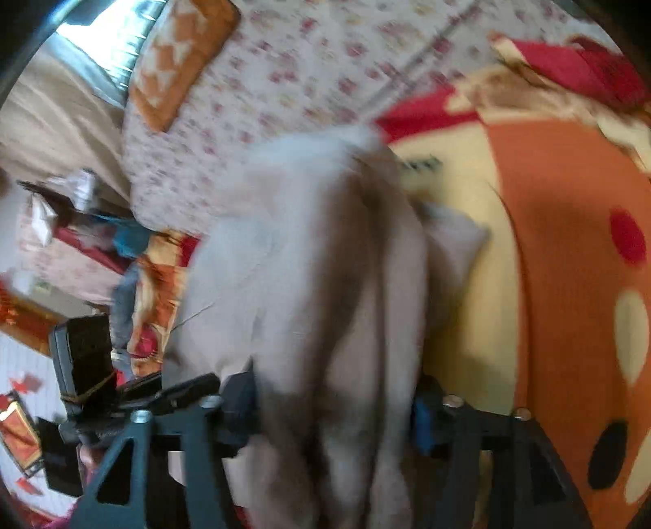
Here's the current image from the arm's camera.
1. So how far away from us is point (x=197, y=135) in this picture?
440 millimeters.
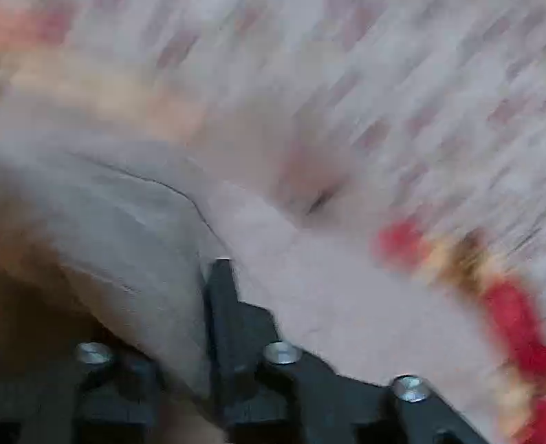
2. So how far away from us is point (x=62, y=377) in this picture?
71 millimeters.
